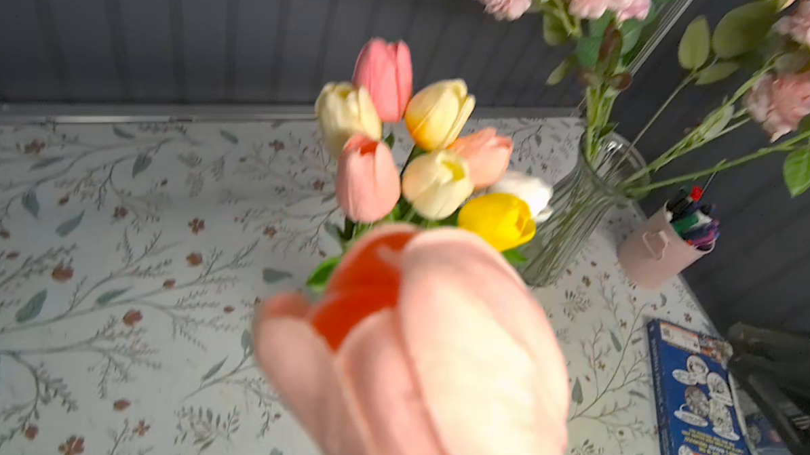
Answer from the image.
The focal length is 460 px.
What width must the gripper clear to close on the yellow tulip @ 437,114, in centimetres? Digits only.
4.1

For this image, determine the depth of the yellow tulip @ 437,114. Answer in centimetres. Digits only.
26.4

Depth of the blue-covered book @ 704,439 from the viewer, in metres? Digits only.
0.591

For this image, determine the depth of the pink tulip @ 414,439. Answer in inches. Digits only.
2.0

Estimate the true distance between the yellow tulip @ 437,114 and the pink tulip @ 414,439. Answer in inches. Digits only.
8.9

